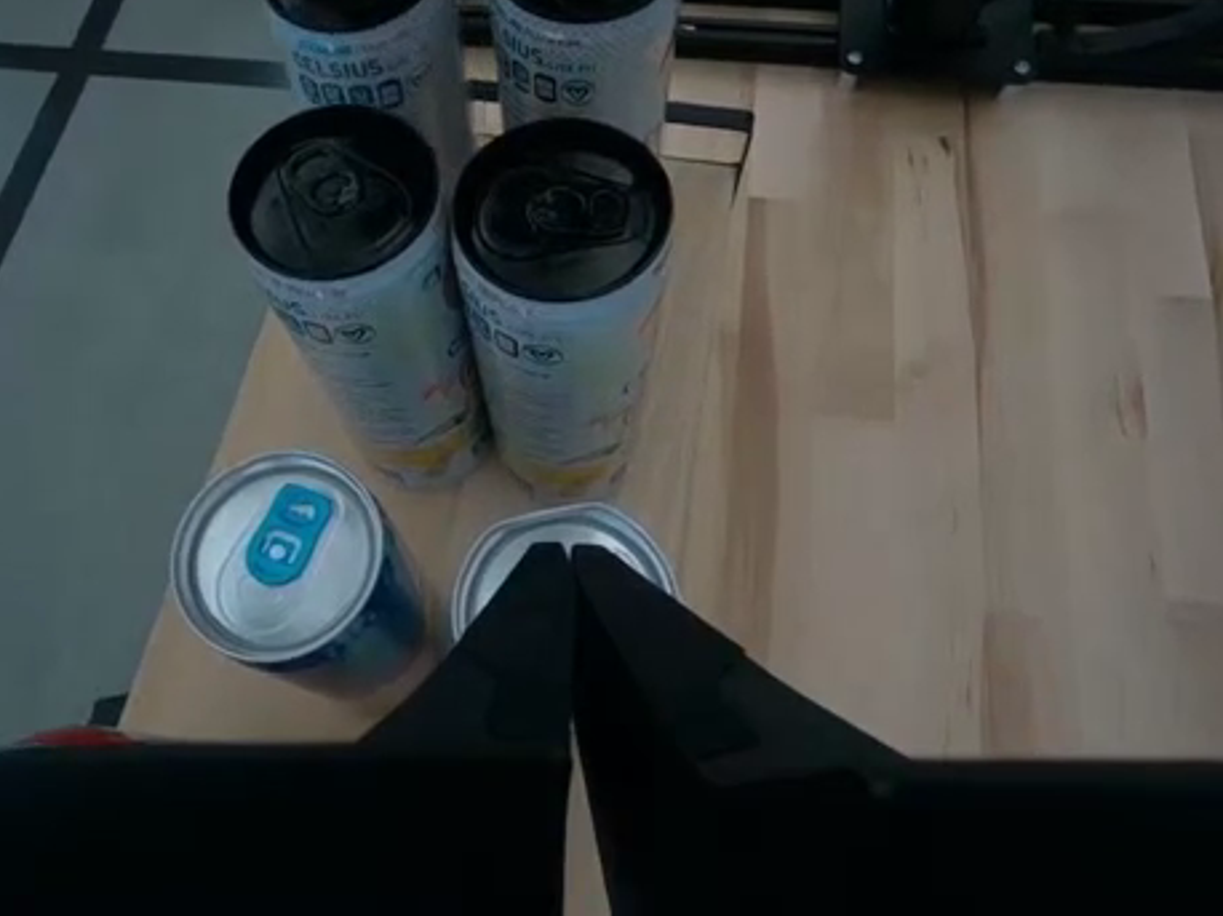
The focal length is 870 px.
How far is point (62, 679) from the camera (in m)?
1.33
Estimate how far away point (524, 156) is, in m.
0.22
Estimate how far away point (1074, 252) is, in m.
0.54
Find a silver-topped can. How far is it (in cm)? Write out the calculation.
Pixel: (295, 572)
Edges: (201, 634), (391, 531)
Span in pixels = sqrt((391 - 201)**2 + (634 - 531)**2) = 216 px
Real span ~ 5.0 cm
Depth = focal length * real span / span in pixels = 870 * 5.0 / 216 = 20.1 cm
